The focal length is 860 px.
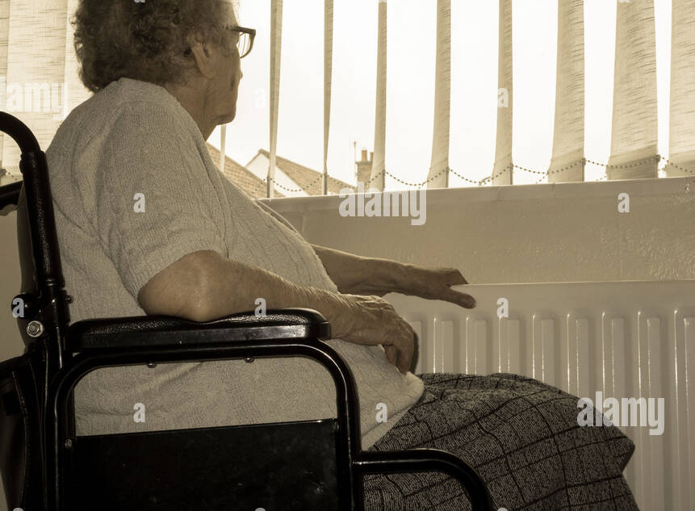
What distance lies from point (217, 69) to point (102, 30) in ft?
0.54

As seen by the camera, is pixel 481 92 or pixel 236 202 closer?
pixel 236 202

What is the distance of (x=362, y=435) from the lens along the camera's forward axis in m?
1.07

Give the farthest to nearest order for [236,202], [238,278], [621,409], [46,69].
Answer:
[46,69]
[621,409]
[236,202]
[238,278]

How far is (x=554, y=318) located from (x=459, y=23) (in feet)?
2.36

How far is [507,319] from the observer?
5.91ft

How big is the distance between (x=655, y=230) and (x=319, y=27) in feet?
3.10

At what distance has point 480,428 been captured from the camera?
3.46 feet

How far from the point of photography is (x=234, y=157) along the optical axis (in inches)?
86.8

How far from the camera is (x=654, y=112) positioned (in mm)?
1803

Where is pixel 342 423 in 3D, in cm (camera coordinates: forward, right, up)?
(84, 0, -16)

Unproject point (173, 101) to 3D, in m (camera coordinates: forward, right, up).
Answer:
(1.06, -0.21, 0.19)

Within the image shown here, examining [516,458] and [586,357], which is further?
[586,357]

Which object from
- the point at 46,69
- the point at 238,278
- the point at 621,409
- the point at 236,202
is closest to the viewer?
the point at 238,278

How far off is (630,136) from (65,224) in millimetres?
1254

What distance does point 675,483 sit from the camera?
1.66 meters

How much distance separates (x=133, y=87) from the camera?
1.06 meters

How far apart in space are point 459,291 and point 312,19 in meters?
0.84

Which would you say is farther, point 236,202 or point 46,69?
point 46,69

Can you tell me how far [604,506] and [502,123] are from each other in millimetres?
1039

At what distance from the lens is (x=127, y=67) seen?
120 centimetres

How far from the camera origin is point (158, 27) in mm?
1193

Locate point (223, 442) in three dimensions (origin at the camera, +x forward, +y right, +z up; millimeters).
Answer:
(873, -124, -188)
